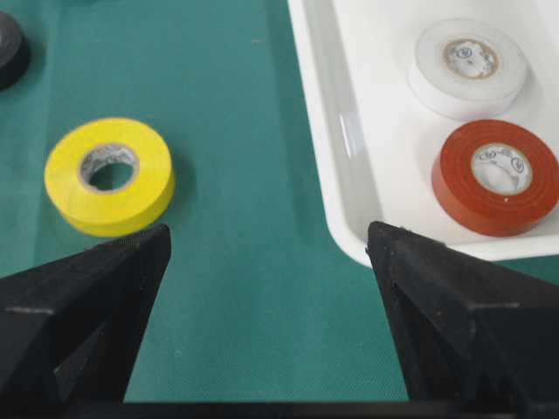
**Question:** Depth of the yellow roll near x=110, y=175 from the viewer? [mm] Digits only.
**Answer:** 348

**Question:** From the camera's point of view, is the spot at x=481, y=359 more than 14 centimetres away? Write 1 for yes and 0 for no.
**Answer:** 0

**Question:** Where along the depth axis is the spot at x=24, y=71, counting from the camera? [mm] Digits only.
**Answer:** 386

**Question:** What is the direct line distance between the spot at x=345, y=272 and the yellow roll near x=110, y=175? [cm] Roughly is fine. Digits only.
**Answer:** 15

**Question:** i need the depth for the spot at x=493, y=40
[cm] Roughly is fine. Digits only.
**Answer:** 39

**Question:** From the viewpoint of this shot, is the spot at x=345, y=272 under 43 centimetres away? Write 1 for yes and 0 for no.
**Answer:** 1

